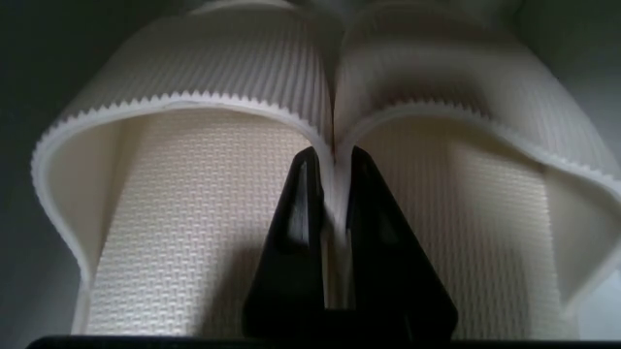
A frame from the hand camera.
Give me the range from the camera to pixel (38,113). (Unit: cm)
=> About 16.2 centimeters
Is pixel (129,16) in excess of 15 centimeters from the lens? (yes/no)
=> Yes
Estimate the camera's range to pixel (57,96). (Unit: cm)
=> About 16.7 centimeters
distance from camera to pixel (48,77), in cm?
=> About 16.9 centimeters
